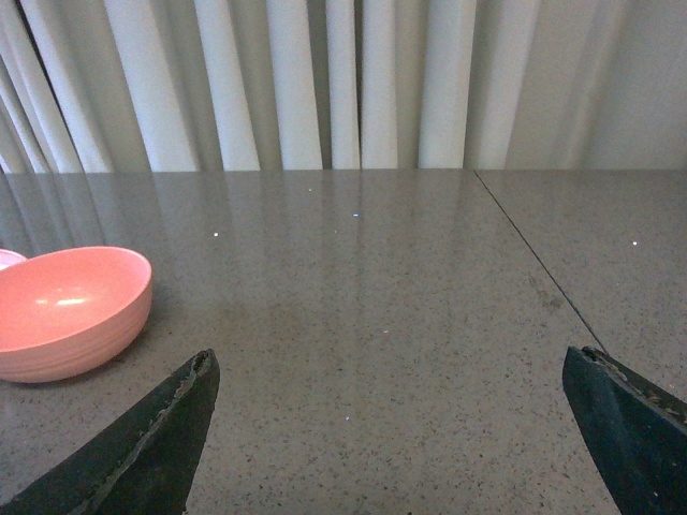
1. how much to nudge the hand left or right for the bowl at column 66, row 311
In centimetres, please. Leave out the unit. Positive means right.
-23.7
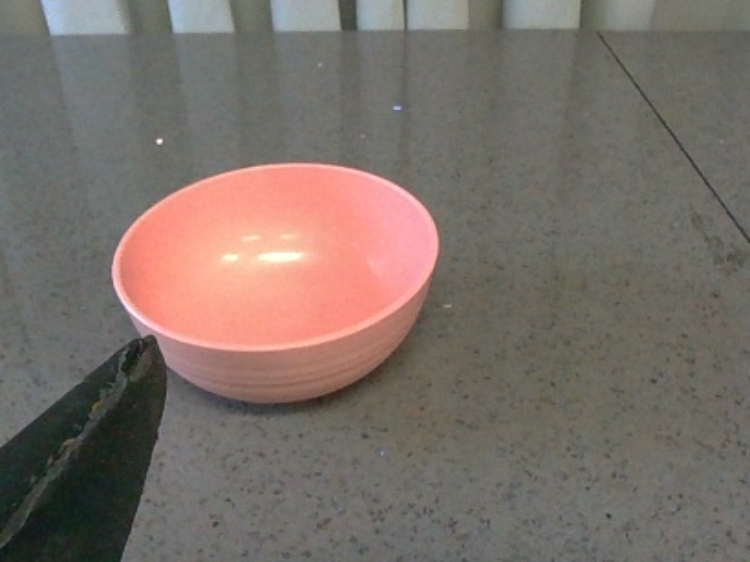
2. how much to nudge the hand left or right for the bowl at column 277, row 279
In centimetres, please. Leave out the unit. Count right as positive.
-5.9
